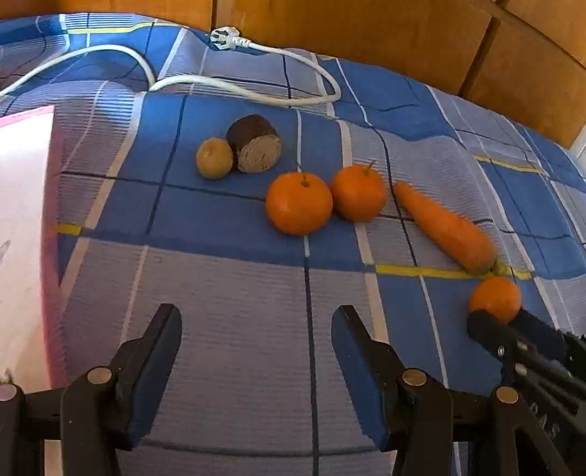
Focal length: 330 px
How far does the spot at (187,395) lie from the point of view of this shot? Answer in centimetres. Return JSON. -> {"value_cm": 13.1}
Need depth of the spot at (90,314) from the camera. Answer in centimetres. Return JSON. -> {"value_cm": 14.0}
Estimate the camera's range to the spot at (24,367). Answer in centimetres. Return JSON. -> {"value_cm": 10.9}
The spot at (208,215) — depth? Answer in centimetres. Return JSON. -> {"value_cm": 19.9}
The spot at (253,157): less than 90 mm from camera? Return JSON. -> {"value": false}
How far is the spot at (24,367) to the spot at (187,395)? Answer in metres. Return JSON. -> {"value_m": 0.081}
